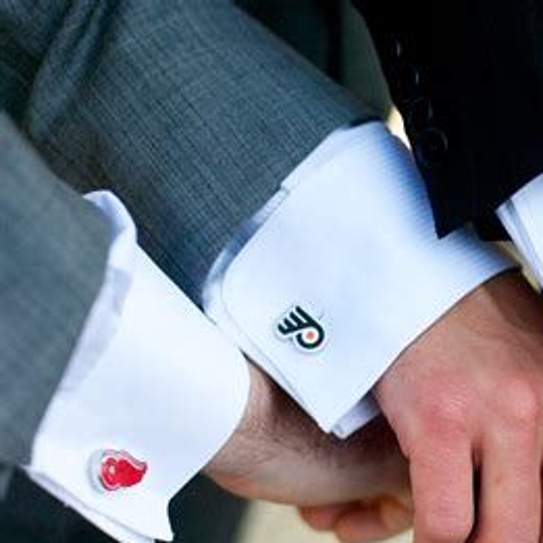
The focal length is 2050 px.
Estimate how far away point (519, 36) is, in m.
0.676
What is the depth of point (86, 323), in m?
0.587
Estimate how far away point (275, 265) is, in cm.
70.4
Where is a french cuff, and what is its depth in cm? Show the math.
Position in the image: (138, 400)
Endpoints: (121, 204), (121, 541)
Size in the image = 541 - 204 = 337 px
Actual size ≈ 10.5 cm
Distance from the camera = focal length × actual size / size in the image = 2050 × 10.5 / 337 = 63.9 cm
